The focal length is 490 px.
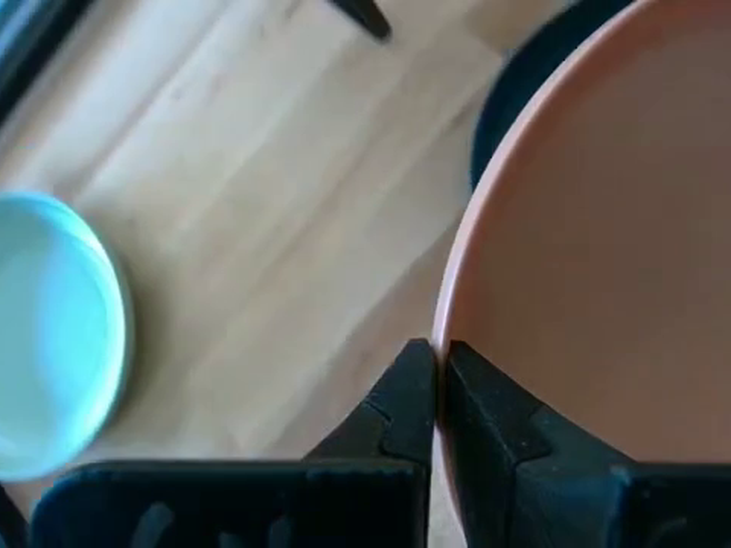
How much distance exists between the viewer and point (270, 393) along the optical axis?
1.083 ft

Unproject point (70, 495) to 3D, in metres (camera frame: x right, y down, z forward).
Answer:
(-0.021, 0.016, 0.036)

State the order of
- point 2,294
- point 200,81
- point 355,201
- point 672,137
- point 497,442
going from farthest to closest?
point 2,294
point 200,81
point 355,201
point 672,137
point 497,442

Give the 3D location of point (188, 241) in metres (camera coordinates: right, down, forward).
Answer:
(-0.124, -0.023, 0.355)

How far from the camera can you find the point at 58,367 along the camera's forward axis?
37.8cm

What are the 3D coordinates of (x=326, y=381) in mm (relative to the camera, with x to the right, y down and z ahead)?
(-25, 69, 319)

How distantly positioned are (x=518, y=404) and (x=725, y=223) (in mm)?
95

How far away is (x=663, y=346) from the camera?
12.9 centimetres

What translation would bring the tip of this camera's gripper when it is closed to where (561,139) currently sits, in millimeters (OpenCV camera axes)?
(27, -51, 1)

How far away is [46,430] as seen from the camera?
365 millimetres

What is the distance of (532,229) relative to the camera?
0.374ft

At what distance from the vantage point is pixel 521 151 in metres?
0.105

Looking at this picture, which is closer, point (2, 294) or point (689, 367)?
point (689, 367)

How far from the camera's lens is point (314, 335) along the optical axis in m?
0.323

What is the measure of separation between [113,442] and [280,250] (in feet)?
0.618

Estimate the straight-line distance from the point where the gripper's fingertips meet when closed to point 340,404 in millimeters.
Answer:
219

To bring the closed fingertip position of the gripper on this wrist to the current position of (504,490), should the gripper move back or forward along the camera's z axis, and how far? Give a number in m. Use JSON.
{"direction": "back", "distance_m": 0.046}

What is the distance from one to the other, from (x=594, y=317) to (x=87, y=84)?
40.9 cm

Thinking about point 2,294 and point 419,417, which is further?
point 2,294

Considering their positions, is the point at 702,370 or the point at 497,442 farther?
the point at 702,370

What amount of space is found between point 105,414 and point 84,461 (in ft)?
0.208

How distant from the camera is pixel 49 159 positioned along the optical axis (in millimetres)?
395

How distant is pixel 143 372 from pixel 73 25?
27.2 cm

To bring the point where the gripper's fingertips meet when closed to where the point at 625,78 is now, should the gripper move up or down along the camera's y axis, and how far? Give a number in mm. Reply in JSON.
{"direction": "up", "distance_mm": 65}

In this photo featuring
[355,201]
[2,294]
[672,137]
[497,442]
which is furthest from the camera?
[2,294]

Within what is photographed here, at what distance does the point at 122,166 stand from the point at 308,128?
14.8 cm

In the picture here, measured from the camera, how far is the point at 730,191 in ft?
0.400
